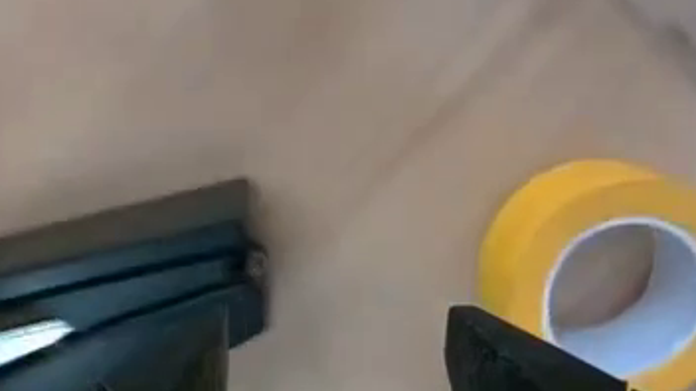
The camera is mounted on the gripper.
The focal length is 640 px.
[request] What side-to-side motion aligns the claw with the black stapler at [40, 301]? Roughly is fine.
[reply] Left 75mm
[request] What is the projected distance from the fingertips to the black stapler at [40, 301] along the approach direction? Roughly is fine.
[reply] Around 57mm
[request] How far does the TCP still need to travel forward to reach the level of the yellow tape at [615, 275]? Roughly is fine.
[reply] Around 79mm
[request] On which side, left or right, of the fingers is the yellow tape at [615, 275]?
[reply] Right
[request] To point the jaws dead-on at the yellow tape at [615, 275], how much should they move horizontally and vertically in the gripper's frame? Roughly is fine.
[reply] Right 89mm, then down 21mm
